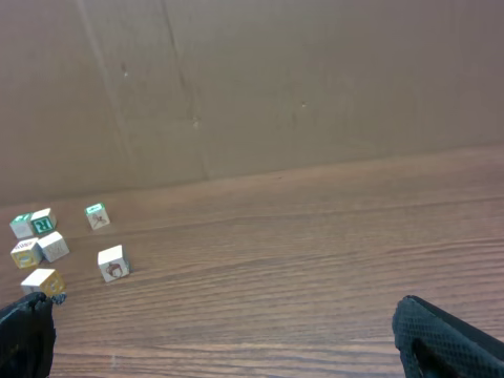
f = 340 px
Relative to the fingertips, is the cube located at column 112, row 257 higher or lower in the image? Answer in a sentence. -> In the image, the cube located at column 112, row 257 appears higher than the fingertips.
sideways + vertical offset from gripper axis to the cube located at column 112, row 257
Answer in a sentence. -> Move 14.9 cm left and 18.2 cm down.
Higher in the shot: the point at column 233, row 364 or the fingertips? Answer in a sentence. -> The fingertips are higher in the shot.
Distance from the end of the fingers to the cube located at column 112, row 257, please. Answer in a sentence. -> Distance is 36.1 cm.
